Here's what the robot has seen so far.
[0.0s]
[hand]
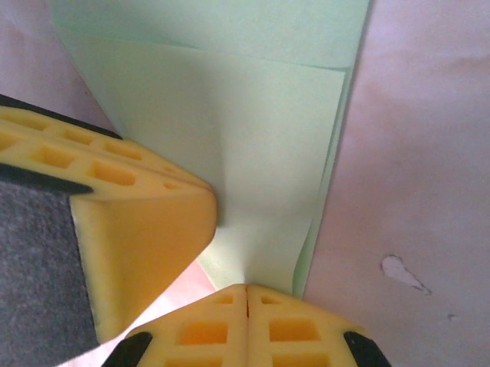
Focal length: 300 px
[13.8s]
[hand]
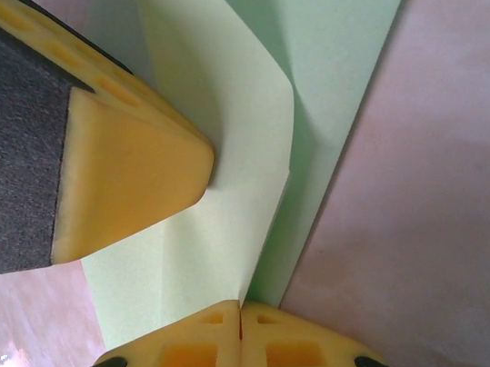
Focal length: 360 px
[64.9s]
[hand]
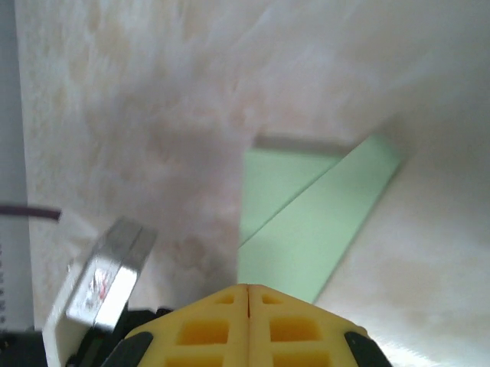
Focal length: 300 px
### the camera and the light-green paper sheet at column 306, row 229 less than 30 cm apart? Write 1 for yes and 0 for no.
1

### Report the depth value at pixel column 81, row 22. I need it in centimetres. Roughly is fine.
34 cm

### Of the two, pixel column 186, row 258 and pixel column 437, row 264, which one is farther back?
pixel column 186, row 258

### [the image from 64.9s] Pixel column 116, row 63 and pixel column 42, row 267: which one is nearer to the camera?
pixel column 116, row 63

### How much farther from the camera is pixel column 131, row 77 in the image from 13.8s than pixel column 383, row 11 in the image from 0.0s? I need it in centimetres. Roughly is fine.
4 cm

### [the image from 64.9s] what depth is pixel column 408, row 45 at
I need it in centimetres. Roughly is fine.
12 cm

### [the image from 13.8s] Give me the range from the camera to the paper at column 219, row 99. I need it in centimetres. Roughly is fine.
9 cm

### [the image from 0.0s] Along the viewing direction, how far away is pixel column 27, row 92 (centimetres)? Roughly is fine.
12 cm

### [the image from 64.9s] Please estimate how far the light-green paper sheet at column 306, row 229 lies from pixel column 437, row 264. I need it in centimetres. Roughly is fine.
6 cm

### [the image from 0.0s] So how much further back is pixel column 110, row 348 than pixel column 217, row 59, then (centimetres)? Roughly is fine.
7 cm

